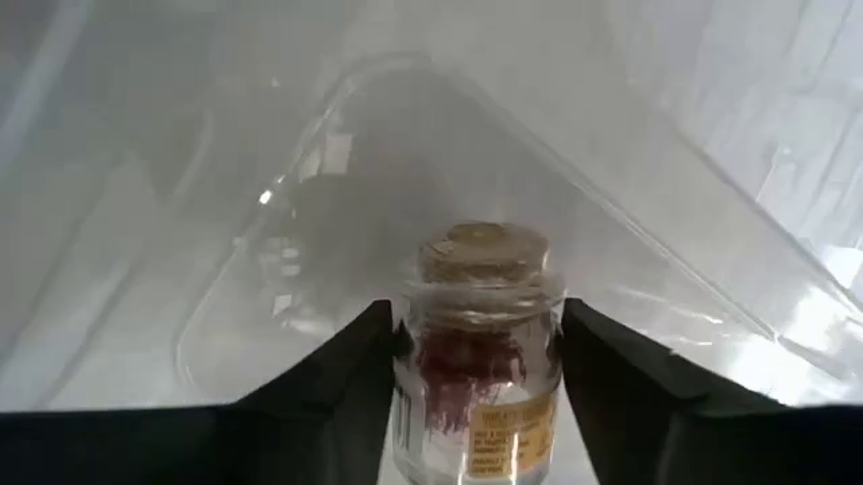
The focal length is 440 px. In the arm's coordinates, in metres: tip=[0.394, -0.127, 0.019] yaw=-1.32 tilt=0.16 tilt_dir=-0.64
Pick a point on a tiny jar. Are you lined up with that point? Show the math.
Tiny jar: pixel (478, 361)
Where the gripper would land: (482, 317)
Offset right in the picture: about -0.006 m
Offset up in the picture: about 0.001 m
Picture right, in the arm's axes = (cos(yaw), sin(yaw)) = (cos(-1.32), sin(-1.32)) = (0.248, -0.969)
Picture up, in the arm's axes = (-sin(yaw), cos(yaw)) = (0.969, 0.248)
Move = offset right * picture right + offset up * picture up = -0.006 * (0.248, -0.969) + 0.001 * (0.969, 0.248) = (-0.001, 0.006) m
New position = tip + move = (0.394, -0.127) + (-0.001, 0.006) = (0.393, -0.121) m
Length of the move = sqrt((-0.001)^2 + 0.006^2) = 0.006 m
Lined up (within 0.02 m)? 0.006 < 0.02, so yes
